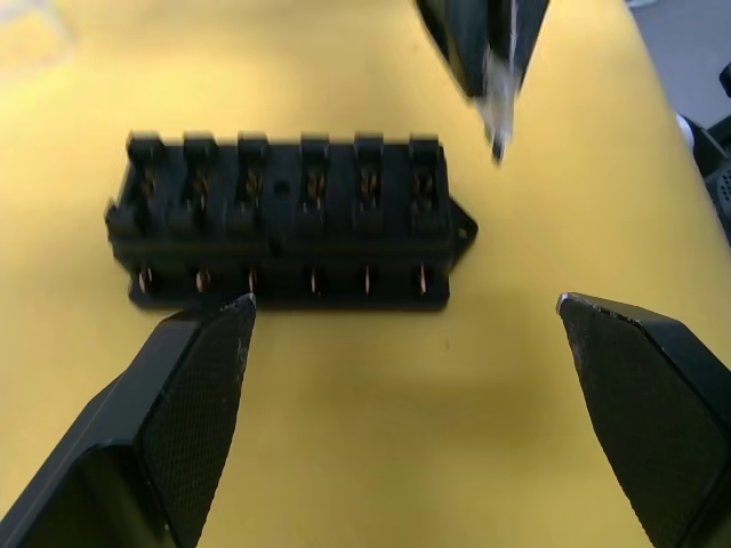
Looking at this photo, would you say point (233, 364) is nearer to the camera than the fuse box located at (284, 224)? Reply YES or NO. YES.
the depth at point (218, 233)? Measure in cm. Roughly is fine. ~12 cm.
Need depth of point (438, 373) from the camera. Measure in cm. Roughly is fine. ~12 cm.
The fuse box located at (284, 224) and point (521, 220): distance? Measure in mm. ~73 mm.
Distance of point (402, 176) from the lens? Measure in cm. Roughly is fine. ~12 cm.
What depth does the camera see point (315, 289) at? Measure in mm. ~126 mm.
